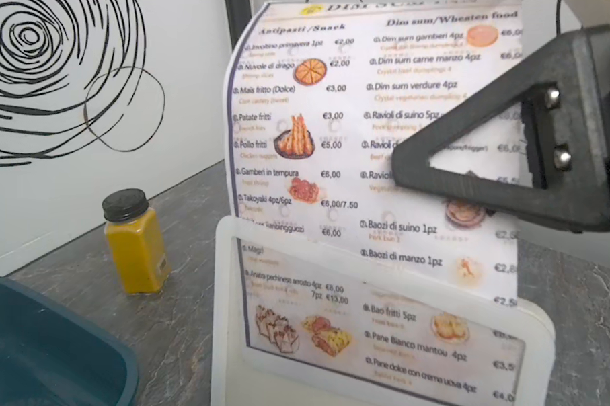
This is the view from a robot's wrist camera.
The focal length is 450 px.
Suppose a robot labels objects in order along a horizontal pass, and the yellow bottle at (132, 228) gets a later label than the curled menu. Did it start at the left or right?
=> Right
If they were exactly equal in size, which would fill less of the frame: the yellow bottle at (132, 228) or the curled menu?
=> The yellow bottle
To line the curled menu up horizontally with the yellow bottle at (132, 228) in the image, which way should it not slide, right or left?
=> Right
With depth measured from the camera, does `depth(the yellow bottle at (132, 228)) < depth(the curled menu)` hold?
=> No
